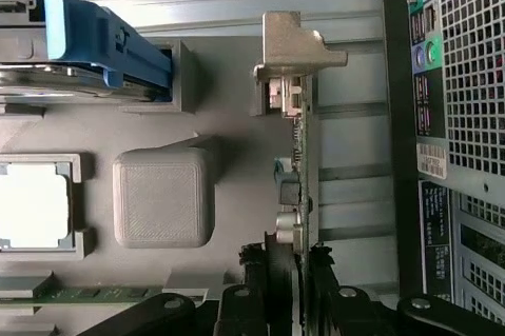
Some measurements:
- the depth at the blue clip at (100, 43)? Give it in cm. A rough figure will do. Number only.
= 11
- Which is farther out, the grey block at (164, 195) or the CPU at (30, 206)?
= CPU
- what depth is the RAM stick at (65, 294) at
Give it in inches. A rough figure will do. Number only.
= 10
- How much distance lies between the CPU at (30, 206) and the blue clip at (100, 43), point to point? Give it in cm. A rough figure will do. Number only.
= 17
